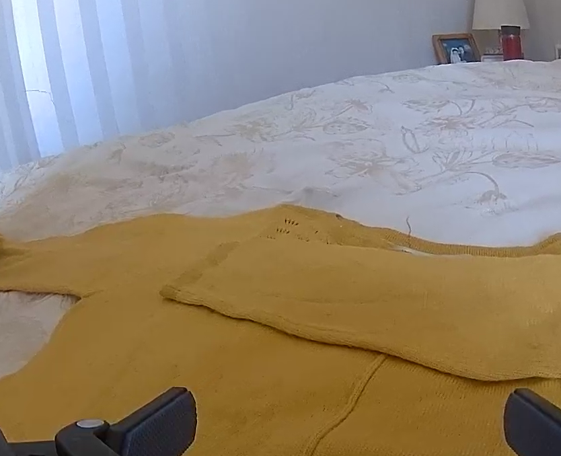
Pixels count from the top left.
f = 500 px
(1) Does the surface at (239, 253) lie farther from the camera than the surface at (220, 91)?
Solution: nope
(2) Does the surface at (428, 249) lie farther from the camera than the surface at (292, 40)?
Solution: nope
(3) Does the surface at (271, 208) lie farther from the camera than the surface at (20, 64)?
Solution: nope
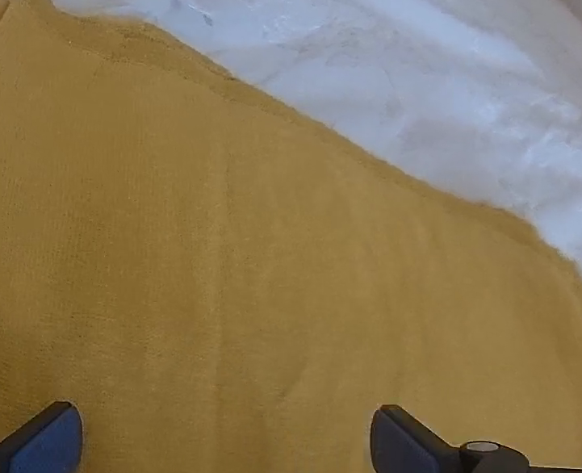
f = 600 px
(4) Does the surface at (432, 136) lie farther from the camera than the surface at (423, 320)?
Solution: yep
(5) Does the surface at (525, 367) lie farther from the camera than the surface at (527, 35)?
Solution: nope
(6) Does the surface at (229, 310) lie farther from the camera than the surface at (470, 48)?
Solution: nope
